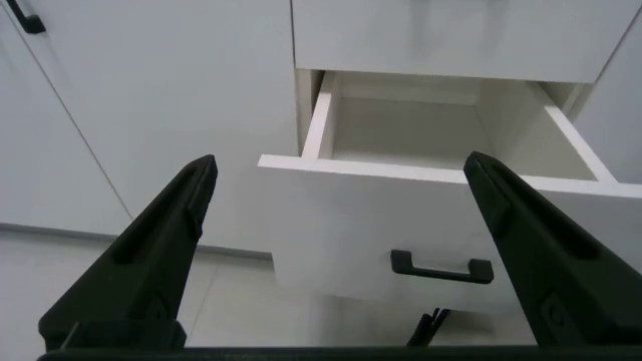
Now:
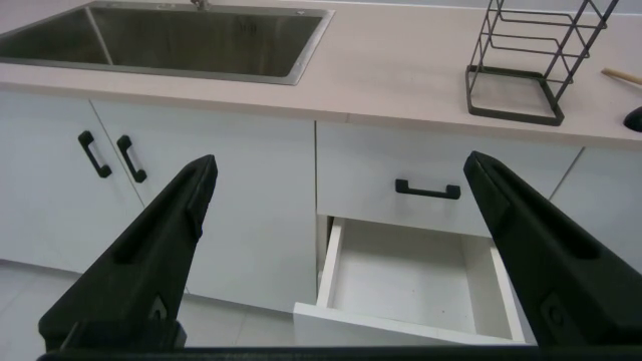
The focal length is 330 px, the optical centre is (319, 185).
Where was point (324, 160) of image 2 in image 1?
out of view
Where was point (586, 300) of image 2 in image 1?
on the gripper
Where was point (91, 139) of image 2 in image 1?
out of view
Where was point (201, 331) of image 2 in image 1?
hidden
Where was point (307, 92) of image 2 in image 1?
out of view
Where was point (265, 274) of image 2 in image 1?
[234, 194]
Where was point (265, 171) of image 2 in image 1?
out of view
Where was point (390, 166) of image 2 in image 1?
out of view
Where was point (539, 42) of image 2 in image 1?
out of view
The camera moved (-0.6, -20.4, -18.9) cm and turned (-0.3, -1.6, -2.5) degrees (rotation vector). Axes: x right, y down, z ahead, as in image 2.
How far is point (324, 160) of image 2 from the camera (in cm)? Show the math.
In image 1: out of view, so can't triangulate
Depth ≈ 52.7 cm
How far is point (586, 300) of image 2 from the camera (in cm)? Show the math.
In image 1: it moves with the camera, so can't triangulate
Depth ≈ 7.2 cm
